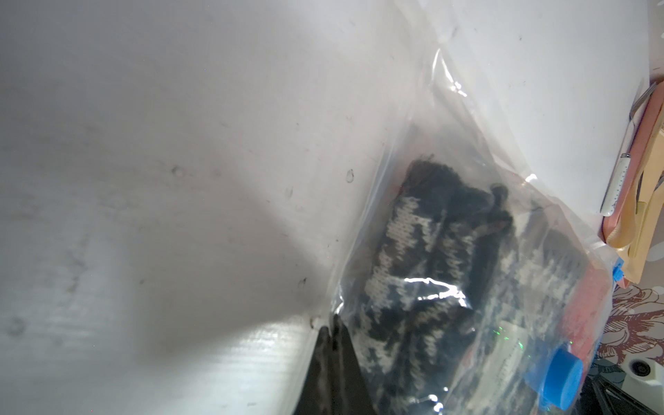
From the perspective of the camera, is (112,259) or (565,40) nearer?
(112,259)

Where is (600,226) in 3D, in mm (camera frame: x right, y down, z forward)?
(409, 33, 352)

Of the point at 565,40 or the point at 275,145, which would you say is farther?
the point at 565,40

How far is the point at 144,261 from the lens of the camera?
0.070 m

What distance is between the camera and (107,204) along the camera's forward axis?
0.209 ft

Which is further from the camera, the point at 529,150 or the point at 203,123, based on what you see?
the point at 529,150

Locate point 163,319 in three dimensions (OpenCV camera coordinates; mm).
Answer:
(-55, 36, 76)

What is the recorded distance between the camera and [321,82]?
0.087 meters

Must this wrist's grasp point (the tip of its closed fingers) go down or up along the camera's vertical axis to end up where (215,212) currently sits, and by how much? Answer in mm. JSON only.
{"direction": "up", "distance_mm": 48}

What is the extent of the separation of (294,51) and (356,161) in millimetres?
45

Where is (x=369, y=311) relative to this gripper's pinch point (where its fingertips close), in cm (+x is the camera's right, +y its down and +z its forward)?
(1.9, 0.0, 2.1)

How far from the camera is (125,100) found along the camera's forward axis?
61 mm

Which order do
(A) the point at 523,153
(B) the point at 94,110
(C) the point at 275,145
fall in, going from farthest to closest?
(A) the point at 523,153 > (C) the point at 275,145 > (B) the point at 94,110

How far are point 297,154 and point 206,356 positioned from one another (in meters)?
0.077

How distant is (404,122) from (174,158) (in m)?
0.094

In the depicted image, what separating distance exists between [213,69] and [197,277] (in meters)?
0.062

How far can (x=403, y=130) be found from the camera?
11.0 cm

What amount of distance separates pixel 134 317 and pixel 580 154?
36.9cm

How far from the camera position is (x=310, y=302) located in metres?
0.105

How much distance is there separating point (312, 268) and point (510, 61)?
0.170m

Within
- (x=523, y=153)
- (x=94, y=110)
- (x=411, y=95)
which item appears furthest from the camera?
(x=523, y=153)

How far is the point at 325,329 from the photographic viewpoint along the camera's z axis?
8.8 cm

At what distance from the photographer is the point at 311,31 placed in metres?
0.082

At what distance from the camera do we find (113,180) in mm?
63

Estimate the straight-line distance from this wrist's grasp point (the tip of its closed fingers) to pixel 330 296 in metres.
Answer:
0.017

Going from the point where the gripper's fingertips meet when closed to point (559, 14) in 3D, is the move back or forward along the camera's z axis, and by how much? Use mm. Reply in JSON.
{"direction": "forward", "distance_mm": 72}

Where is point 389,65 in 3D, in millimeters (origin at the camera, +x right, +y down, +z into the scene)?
(25, -55, 101)
